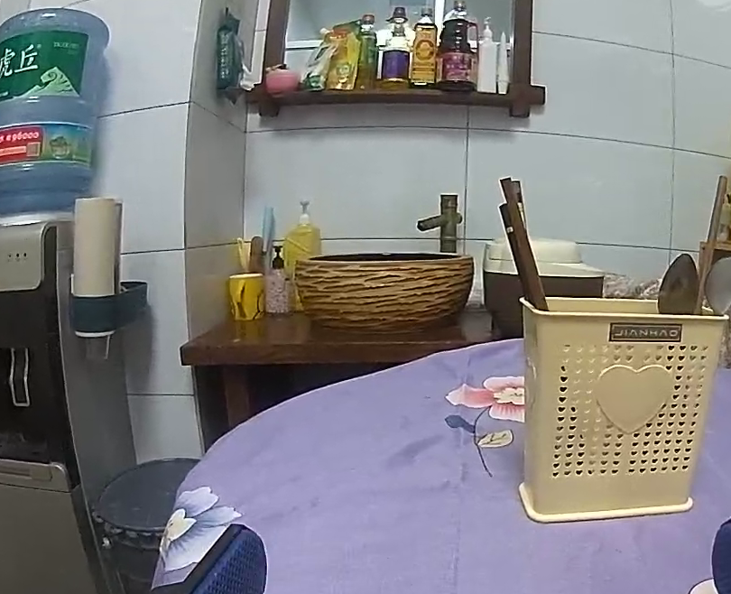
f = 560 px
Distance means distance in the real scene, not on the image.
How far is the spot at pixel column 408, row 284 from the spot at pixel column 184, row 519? about 713 millimeters
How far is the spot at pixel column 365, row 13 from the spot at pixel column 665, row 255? about 1082 millimeters
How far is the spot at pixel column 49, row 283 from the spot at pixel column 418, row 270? about 670 millimeters
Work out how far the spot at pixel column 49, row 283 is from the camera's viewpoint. about 831 millimeters
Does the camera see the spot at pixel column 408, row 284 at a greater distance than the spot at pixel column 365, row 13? no
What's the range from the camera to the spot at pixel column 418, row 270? about 1032 millimeters
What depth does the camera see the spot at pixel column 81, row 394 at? about 924 millimeters
